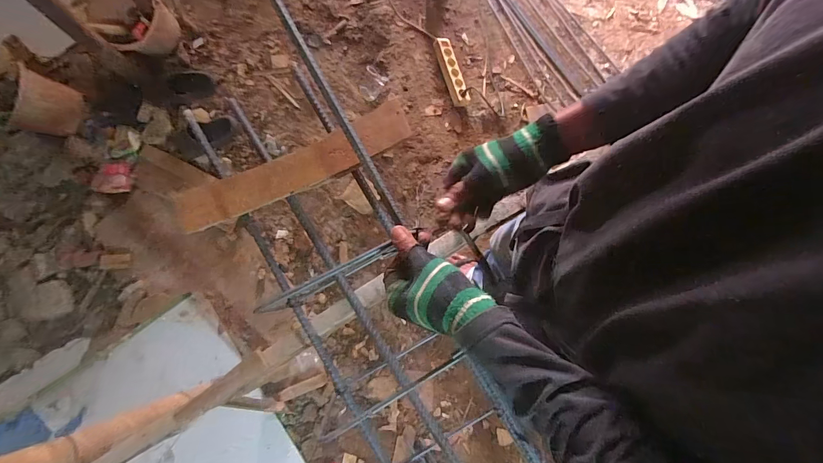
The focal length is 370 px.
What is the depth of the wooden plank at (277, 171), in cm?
57.0
